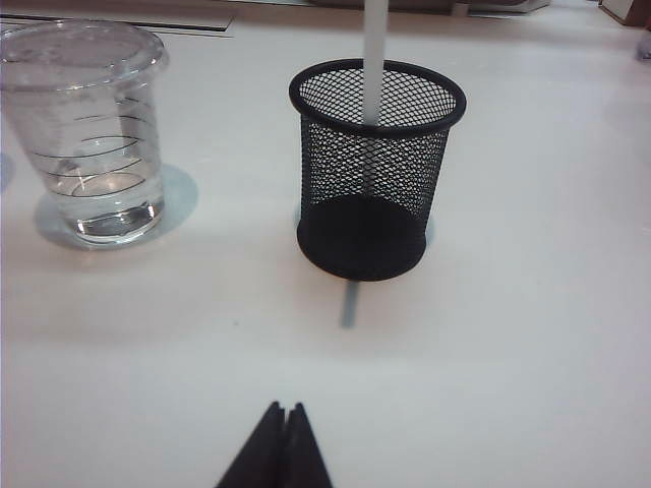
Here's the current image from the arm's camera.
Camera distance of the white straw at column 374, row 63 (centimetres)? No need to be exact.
~21 centimetres.
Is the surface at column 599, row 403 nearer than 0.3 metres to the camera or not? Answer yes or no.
Yes.
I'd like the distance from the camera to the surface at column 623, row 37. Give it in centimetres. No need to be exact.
~66 centimetres.
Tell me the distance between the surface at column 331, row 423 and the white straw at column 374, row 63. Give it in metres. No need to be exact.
~0.16 metres.
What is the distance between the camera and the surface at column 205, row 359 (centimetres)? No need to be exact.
~22 centimetres.
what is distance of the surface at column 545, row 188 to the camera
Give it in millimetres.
~353 millimetres.
